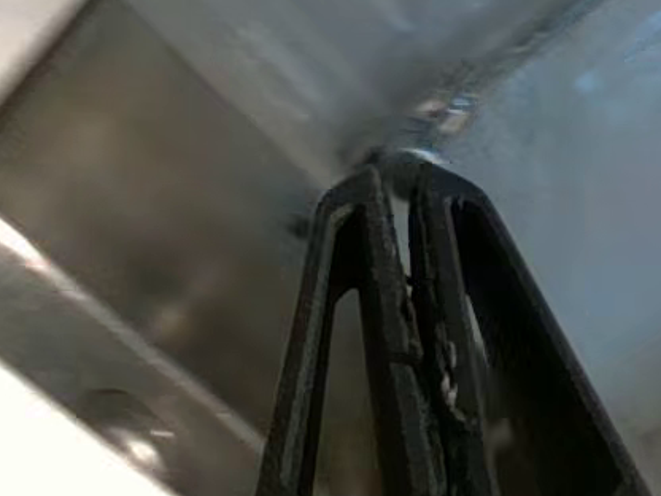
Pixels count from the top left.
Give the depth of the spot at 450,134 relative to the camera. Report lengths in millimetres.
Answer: The depth is 780 mm.
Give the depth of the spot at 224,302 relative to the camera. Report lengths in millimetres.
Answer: The depth is 562 mm.
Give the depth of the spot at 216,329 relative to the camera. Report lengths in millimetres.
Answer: The depth is 545 mm.
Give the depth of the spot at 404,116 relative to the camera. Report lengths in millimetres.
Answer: The depth is 778 mm.
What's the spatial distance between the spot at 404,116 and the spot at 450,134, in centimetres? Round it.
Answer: Looks like 4 cm.
